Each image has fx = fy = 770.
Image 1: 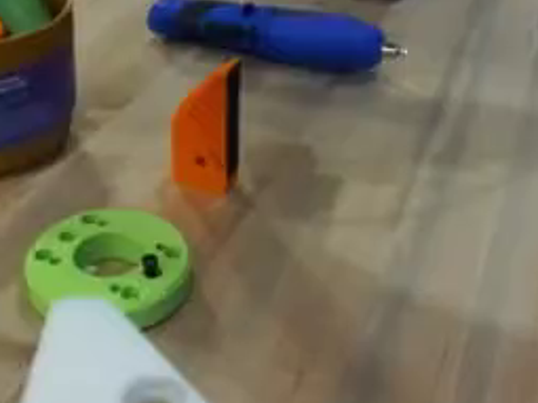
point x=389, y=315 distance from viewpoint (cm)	41.5
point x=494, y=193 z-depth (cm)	51.5
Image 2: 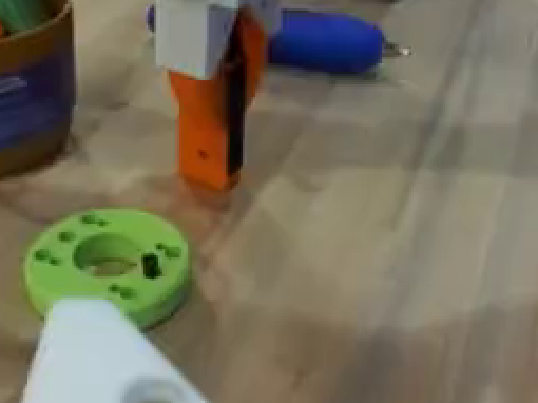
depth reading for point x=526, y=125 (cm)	59.3
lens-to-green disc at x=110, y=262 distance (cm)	43.2
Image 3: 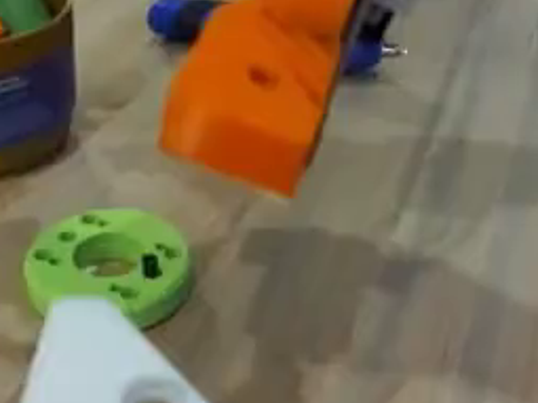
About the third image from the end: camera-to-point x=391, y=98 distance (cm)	61.9
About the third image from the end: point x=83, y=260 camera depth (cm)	42.2
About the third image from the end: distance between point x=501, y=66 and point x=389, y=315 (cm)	34.5
